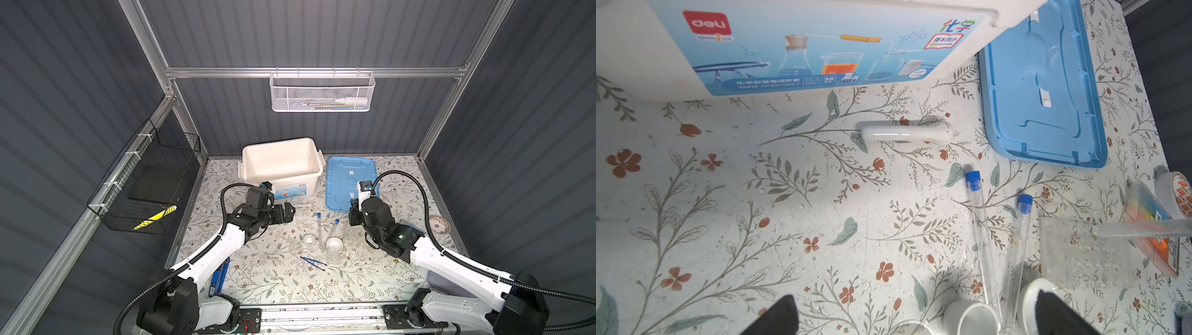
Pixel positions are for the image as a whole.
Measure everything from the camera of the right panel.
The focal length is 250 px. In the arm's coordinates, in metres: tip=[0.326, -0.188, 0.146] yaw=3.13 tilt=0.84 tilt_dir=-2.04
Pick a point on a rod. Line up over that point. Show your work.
Rod: pixel (904, 133)
Spot straight below the gripper: (847, 271)
Error right in the picture ≈ 0.046 m
Error up in the picture ≈ 0.119 m
Picture right, in the arm's axes = (cos(yaw), sin(yaw)) = (cos(3.13), sin(3.13)) = (-1.000, 0.012)
Picture up, in the arm's axes = (-sin(yaw), cos(yaw)) = (-0.012, -1.000)
Move = error right · picture right + error up · picture up = 0.046 · (-1.000, 0.012) + 0.119 · (-0.012, -1.000) = (-0.047, -0.118) m
Goal = tip + move = (0.326, -0.188) + (-0.047, -0.118) = (0.279, -0.306) m
Length of the move = √((-0.047)² + (-0.118)²) = 0.127 m
Lined up to begin with (within 0.02 m)? 0.127 ≥ 0.02, so no
